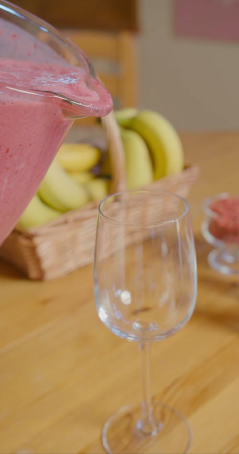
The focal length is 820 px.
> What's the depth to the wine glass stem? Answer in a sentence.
Its depth is about 24.1 inches.
